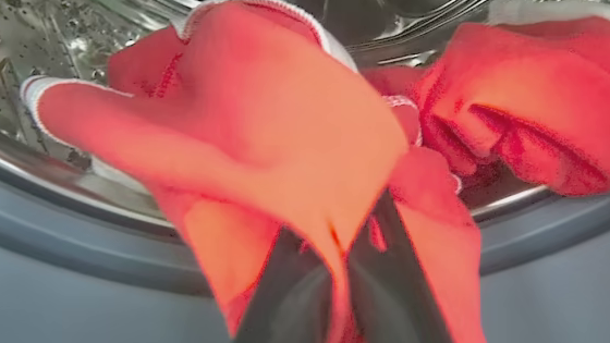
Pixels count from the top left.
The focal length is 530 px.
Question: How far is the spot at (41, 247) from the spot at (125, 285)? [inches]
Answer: 1.4 in.

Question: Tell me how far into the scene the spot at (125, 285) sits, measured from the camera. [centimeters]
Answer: 20.9 cm.

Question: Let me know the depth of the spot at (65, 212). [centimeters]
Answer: 22.3 cm.

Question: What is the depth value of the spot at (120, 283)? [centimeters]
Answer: 20.9 cm.

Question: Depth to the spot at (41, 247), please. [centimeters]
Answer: 20.9 cm.

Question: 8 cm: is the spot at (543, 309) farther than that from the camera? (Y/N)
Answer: Y.

